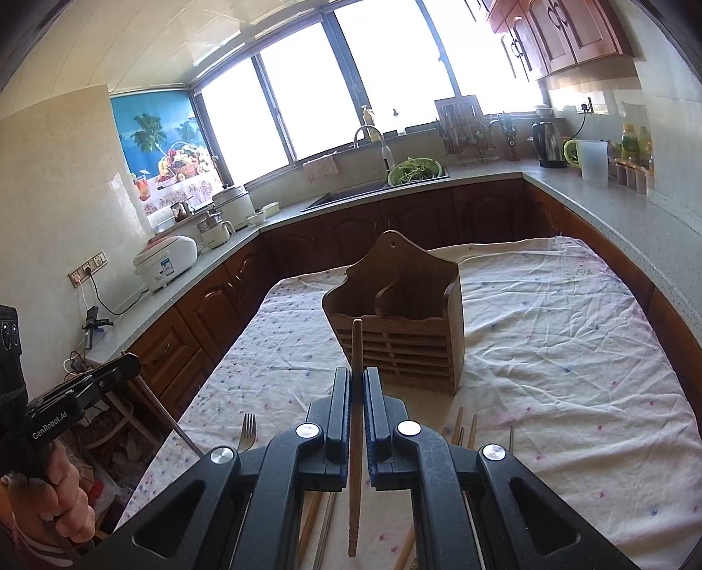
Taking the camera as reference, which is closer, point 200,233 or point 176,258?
point 176,258

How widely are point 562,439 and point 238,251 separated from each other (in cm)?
149.0

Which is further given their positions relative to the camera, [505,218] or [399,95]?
[399,95]

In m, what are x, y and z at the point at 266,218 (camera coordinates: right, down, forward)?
(-0.566, -0.455, 1.787)

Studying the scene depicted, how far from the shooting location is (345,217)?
1380mm

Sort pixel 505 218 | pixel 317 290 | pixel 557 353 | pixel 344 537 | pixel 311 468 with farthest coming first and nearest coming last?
pixel 505 218
pixel 317 290
pixel 557 353
pixel 344 537
pixel 311 468

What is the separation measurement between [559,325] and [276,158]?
224.8 centimetres

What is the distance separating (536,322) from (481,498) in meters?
0.385

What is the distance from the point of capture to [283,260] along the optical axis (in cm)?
162.1

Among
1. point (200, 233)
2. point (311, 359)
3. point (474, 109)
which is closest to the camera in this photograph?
point (311, 359)

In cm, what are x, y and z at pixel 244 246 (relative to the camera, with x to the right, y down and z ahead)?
(-58.0, -21.4, 143.9)

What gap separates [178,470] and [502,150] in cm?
185.2

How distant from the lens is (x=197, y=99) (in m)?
1.828

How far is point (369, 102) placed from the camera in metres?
1.650

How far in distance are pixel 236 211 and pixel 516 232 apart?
5.502 ft

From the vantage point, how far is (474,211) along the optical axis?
1.177 meters

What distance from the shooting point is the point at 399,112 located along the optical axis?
1.626 meters

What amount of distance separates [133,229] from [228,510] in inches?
71.62

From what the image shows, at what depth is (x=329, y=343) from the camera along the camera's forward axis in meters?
0.474

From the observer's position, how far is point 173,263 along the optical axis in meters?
1.171

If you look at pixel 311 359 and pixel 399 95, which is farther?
pixel 399 95

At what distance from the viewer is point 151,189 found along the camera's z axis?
59.14 inches

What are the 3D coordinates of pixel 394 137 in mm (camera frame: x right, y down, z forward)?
(271, -946, 1588)
